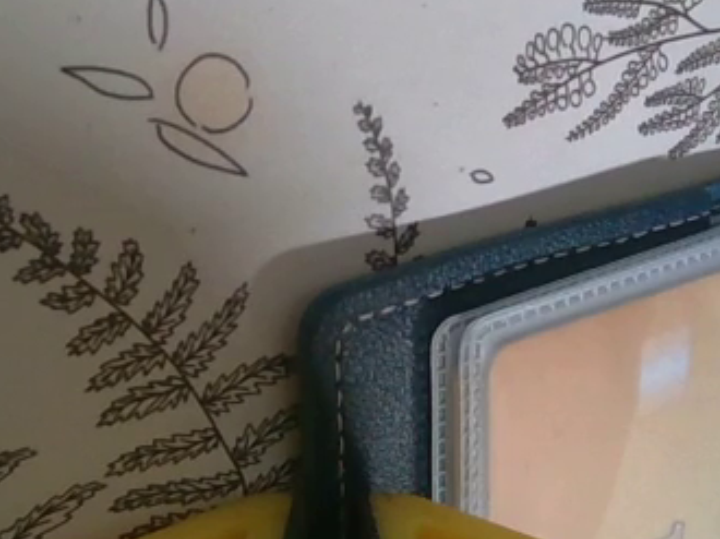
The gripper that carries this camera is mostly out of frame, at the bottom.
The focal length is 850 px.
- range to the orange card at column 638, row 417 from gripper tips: 4 cm
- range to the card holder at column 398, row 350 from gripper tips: 2 cm
